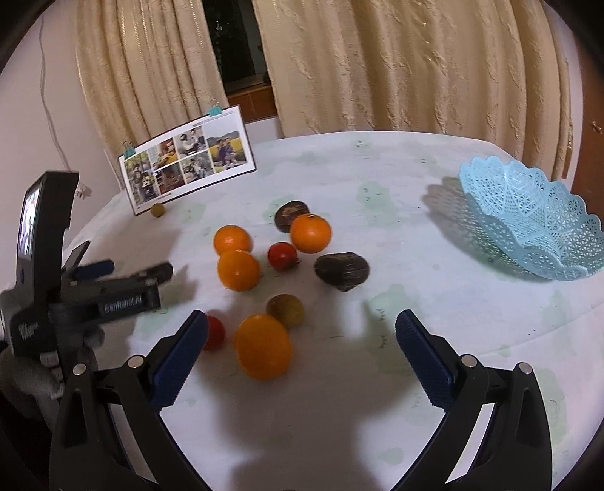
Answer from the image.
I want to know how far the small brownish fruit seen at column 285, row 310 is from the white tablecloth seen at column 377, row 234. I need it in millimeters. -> 126 millimeters
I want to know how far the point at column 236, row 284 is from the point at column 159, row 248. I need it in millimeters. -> 178 millimeters
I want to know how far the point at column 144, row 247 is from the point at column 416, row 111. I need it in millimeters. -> 813 millimeters
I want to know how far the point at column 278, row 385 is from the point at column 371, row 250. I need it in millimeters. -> 143 millimeters
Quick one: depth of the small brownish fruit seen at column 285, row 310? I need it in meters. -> 0.157 meters
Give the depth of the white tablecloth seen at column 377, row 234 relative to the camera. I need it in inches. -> 8.9 inches
